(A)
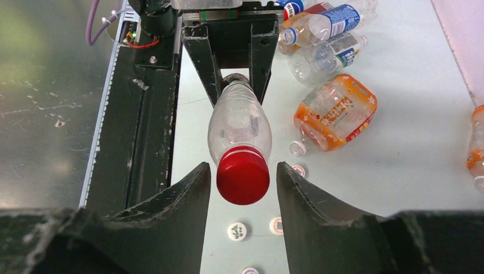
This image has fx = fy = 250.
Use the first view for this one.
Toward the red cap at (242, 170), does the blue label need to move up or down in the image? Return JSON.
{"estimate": "down"}
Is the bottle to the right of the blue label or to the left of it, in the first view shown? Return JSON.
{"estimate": "left"}
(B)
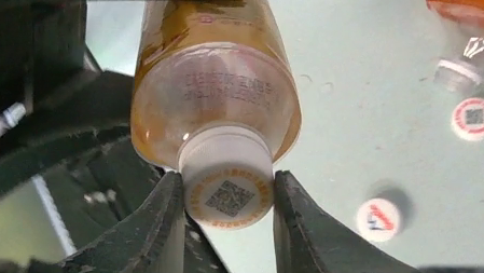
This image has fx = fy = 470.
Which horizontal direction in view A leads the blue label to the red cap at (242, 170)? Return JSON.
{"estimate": "left"}
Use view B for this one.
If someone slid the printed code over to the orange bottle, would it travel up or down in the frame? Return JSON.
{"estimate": "up"}
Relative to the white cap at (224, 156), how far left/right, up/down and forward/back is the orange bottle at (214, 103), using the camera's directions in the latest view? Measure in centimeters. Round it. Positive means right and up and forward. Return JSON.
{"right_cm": 0, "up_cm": 2, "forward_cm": 2}
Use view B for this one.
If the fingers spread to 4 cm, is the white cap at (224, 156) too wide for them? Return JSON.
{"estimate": false}
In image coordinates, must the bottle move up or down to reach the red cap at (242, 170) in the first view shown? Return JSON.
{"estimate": "down"}
